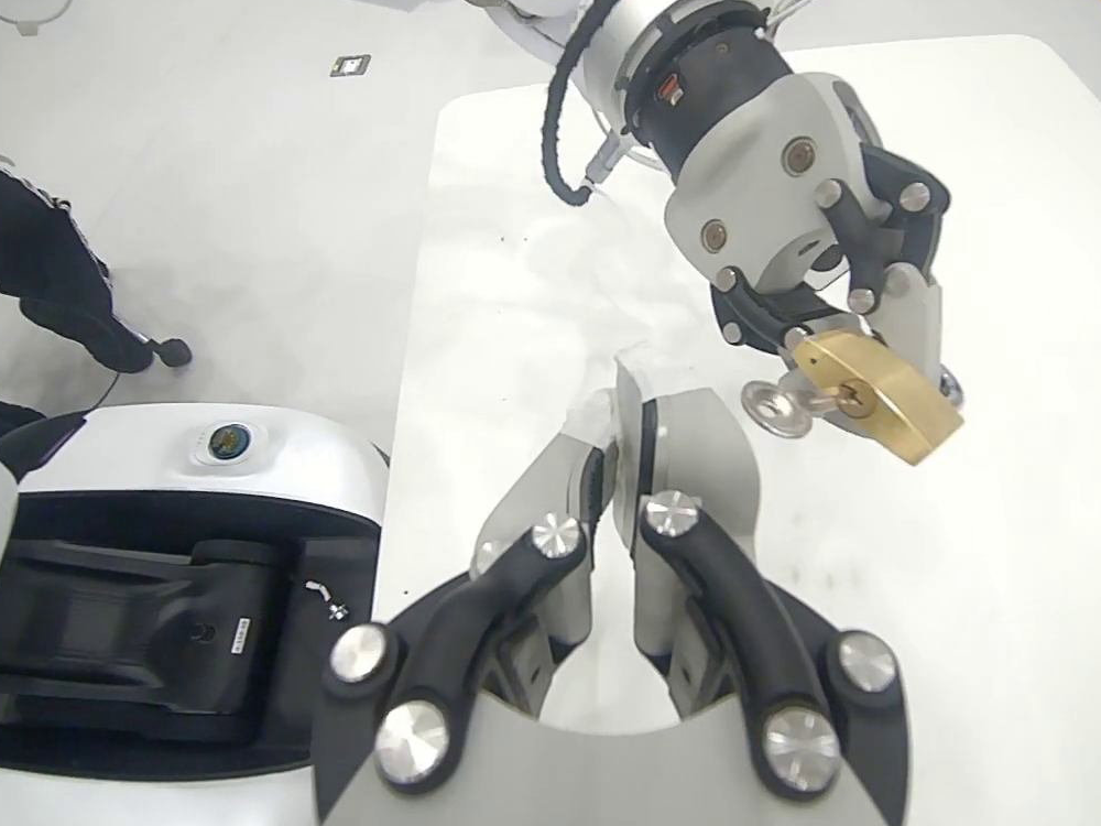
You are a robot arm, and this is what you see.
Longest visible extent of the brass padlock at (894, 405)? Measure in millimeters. Best guess, 43 millimeters.
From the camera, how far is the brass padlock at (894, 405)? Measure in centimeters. Close to 13.9 centimeters.
